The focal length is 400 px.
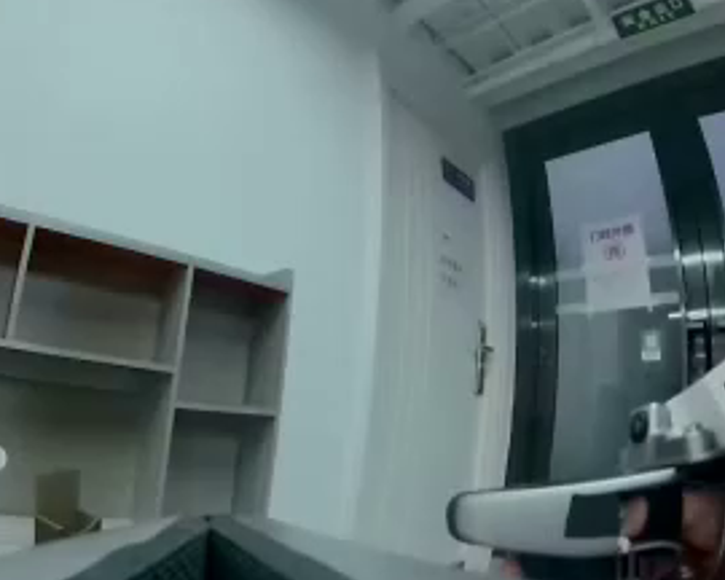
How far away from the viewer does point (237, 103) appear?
1.001 meters

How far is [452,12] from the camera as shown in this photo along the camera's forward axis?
188.4cm

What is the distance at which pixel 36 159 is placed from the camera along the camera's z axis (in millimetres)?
601

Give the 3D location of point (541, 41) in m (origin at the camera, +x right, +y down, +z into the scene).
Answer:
(0.996, -1.256, 2.038)

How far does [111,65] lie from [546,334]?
86.31 inches

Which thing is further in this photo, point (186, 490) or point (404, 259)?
point (404, 259)

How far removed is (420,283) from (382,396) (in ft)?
1.504

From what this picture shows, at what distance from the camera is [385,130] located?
1.487 metres

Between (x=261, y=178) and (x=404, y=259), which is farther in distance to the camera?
(x=404, y=259)

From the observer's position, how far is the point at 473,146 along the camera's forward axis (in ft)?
7.027

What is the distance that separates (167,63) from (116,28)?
0.154 m

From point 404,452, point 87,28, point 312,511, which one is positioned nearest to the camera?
point 87,28

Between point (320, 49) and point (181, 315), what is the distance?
42.83 inches

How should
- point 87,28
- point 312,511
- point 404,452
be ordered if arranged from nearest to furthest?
point 87,28 → point 312,511 → point 404,452

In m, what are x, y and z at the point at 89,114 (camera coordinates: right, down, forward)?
(-0.545, -0.399, 0.695)

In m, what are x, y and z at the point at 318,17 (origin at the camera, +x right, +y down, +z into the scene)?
(-0.094, -0.973, 1.341)

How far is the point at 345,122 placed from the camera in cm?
132.6

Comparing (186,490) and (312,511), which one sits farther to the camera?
(312,511)

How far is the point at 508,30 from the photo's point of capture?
6.513ft

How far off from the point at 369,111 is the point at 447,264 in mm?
676

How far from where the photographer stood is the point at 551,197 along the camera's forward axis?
7.529 feet

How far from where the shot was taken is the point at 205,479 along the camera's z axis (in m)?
0.800

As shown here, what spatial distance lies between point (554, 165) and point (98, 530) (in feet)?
8.478
